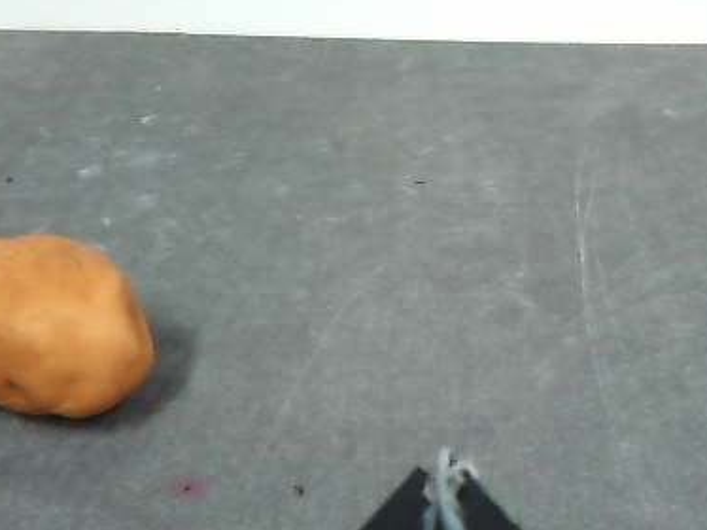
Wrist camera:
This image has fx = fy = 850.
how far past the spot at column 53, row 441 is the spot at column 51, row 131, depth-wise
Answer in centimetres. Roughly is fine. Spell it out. Twenty-four centimetres.
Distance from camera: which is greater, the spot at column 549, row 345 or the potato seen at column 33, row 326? The spot at column 549, row 345.
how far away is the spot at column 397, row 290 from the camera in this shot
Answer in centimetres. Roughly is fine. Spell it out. Forty centimetres.
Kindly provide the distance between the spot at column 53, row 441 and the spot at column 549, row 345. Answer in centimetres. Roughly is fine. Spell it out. Twenty centimetres.
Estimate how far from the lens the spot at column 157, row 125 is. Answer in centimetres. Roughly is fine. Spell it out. Fifty-seven centimetres.
